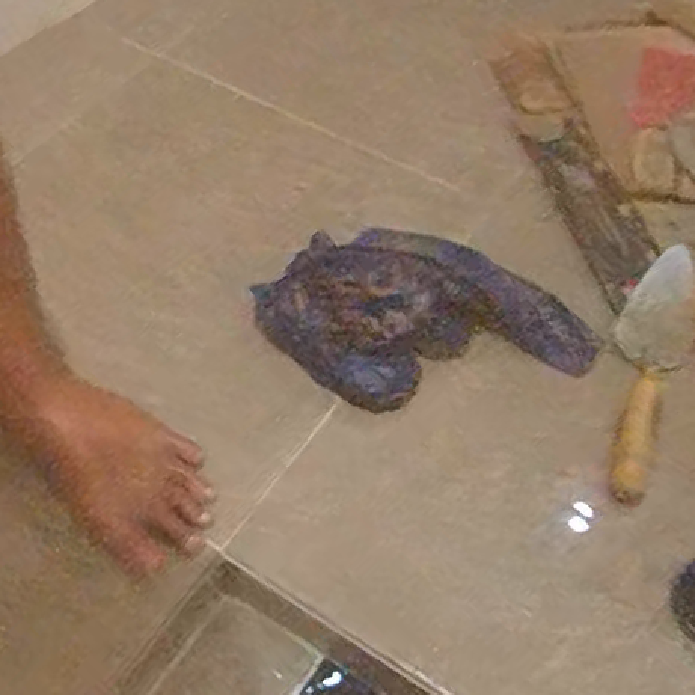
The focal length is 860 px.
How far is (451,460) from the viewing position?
803mm

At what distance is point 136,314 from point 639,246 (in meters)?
0.541

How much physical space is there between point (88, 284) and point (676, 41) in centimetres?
83.9

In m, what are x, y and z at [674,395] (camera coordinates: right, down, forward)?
(0.314, 0.046, 0.828)

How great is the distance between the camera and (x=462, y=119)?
3.537 feet

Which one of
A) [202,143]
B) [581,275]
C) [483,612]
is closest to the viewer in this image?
[483,612]

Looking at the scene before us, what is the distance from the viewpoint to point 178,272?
0.903 meters

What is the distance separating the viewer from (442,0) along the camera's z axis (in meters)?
1.245

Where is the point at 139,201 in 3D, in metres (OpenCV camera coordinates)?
(-0.236, -0.166, 0.975)

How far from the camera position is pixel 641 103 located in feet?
3.762

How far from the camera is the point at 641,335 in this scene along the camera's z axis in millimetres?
868

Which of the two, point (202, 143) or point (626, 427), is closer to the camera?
point (626, 427)

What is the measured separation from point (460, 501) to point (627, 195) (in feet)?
1.394

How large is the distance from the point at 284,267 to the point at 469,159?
30.1cm

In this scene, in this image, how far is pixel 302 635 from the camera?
0.767 meters

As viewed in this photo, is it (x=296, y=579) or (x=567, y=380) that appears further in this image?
(x=567, y=380)

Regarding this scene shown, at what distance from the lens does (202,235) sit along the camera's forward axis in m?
0.941

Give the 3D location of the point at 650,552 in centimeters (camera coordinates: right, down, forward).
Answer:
(25.9, 17.5, 74.0)

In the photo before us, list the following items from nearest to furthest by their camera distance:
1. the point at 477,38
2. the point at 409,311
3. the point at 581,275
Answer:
the point at 409,311
the point at 581,275
the point at 477,38

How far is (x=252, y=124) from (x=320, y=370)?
391 mm

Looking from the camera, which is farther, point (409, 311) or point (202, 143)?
point (202, 143)

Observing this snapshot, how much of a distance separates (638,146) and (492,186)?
0.568 ft

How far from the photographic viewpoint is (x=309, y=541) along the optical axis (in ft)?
2.483
